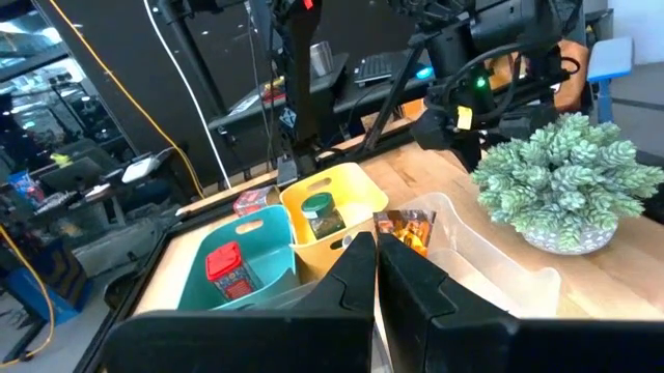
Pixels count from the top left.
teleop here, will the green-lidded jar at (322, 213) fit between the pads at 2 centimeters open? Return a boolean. False
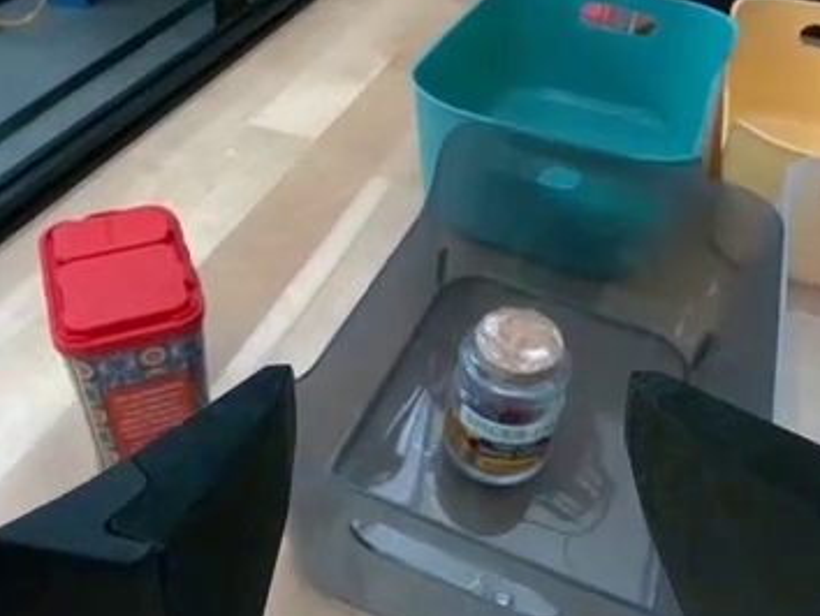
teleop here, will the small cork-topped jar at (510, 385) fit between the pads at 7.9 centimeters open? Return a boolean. True
